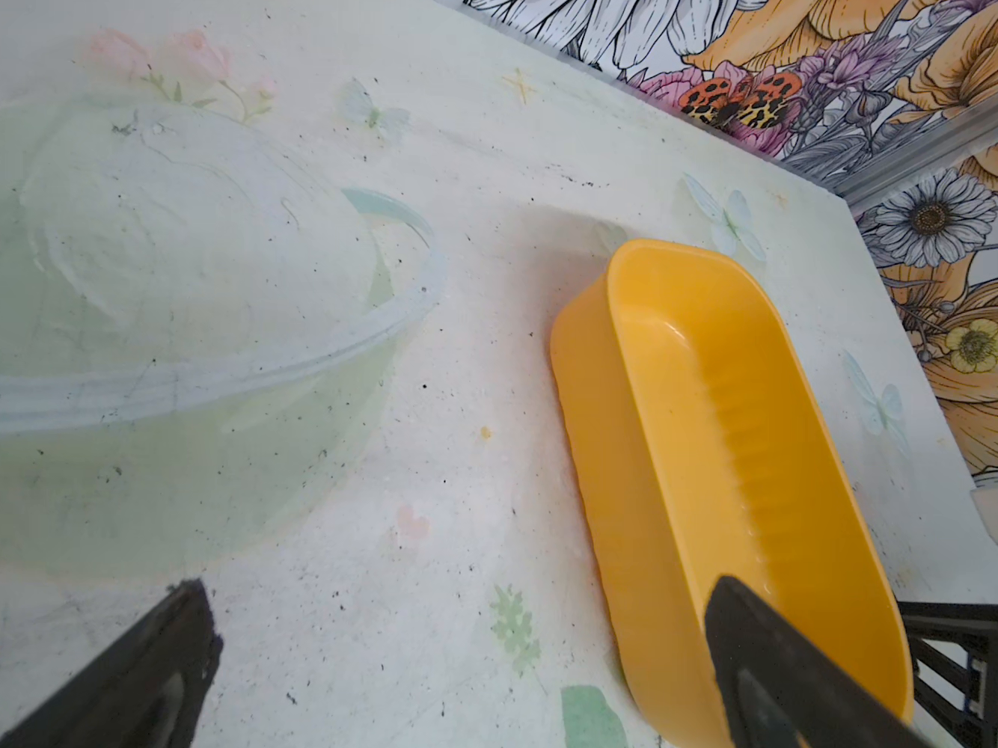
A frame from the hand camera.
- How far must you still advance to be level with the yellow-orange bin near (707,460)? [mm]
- 204 millimetres
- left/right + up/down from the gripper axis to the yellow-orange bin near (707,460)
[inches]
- Right: 6.7 inches, down: 5.6 inches
